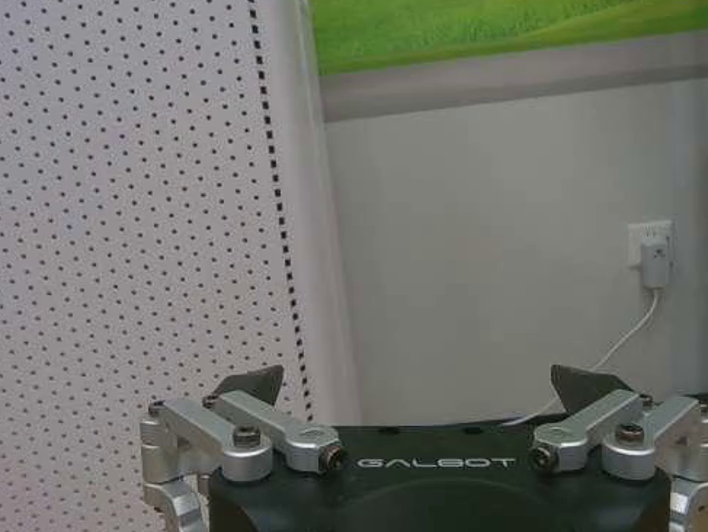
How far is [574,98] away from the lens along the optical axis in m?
1.024

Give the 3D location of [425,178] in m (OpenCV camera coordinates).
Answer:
(0.136, -0.167, 1.076)

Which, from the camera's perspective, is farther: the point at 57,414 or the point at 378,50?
the point at 378,50

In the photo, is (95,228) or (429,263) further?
(429,263)

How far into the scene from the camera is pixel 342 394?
0.693 meters

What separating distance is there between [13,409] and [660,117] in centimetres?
109.2

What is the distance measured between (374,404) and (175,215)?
2.396ft

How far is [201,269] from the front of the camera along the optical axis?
1.903 feet

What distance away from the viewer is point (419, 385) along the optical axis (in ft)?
3.833

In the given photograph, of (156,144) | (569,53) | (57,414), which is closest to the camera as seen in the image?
(156,144)

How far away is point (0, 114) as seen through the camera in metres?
0.559

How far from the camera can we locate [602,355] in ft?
3.694

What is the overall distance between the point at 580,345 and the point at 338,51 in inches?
29.06

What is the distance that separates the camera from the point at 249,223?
56.8 centimetres

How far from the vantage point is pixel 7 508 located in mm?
649

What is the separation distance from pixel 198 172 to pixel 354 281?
1.962 feet

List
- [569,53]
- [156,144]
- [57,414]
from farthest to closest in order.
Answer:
[569,53]
[57,414]
[156,144]

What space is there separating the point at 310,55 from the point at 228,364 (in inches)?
16.01

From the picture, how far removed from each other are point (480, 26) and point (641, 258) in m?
0.531

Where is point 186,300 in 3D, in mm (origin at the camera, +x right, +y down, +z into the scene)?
(-167, 34, 587)

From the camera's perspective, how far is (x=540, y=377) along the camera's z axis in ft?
3.753

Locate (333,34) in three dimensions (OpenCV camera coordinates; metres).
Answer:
(-0.037, -0.423, 1.032)

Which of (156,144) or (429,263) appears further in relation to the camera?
(429,263)
